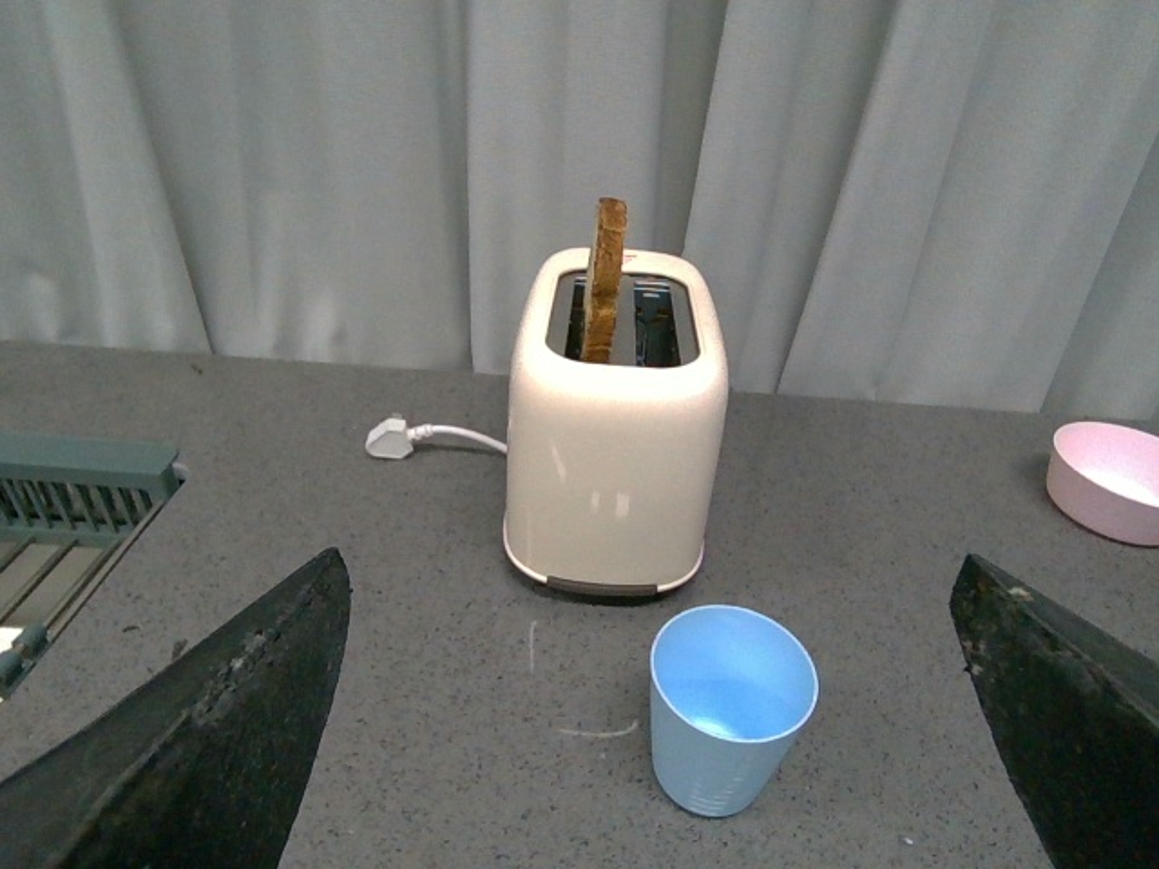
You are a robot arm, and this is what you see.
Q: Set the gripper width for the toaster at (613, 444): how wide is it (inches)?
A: Probably around 4.9in.
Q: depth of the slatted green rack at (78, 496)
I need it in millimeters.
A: I'd estimate 588mm.
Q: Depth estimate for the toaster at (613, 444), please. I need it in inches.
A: About 16.1in from the camera.
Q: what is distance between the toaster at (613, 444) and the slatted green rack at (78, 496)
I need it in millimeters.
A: Around 468mm.
